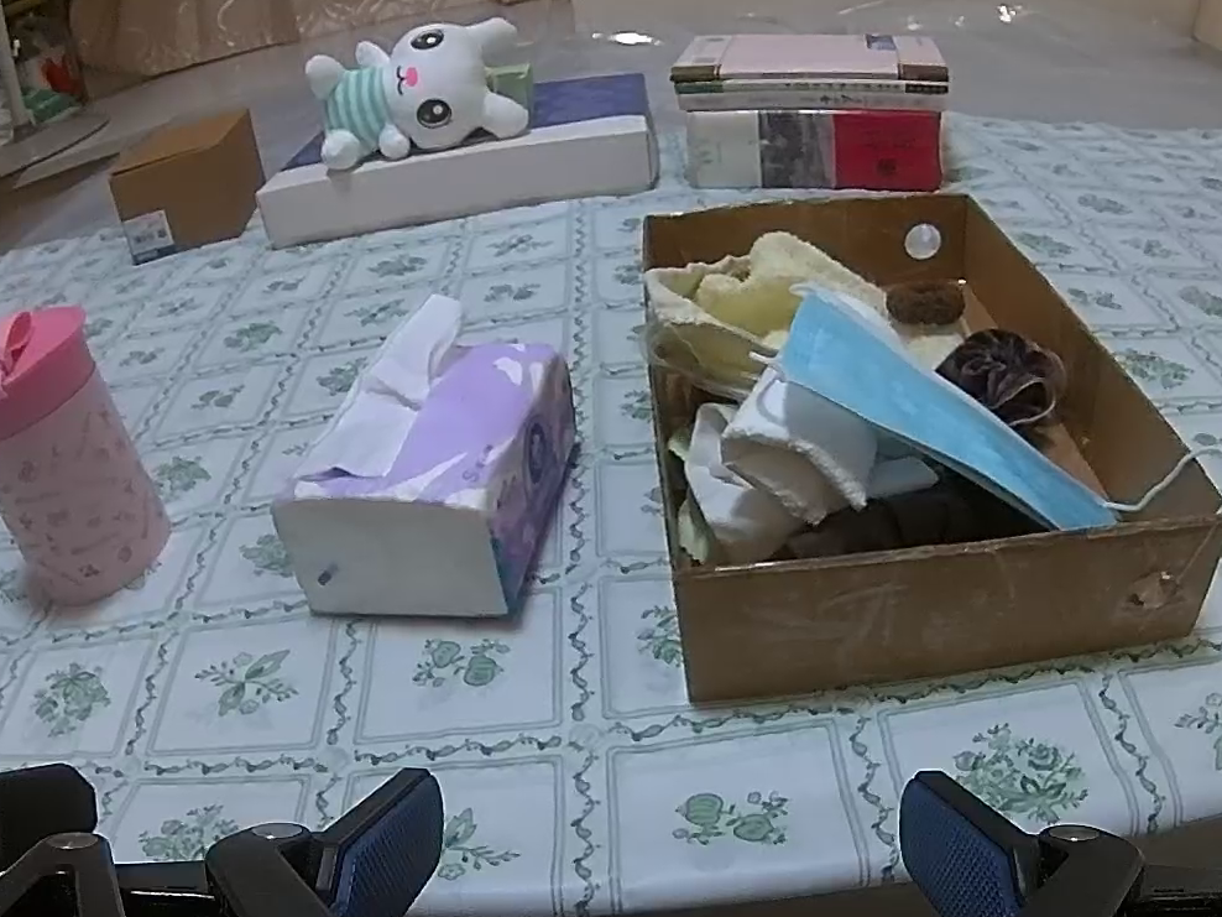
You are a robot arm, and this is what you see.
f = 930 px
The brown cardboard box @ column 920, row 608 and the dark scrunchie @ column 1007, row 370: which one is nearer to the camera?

The brown cardboard box

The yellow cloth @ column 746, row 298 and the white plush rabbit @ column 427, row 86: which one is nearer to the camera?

The yellow cloth

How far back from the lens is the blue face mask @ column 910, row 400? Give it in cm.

35.4 centimetres

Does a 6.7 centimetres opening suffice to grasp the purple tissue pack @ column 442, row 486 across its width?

No

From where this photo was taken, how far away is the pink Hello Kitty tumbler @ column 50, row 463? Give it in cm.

37.3 centimetres

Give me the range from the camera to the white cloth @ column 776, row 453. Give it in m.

0.330 metres

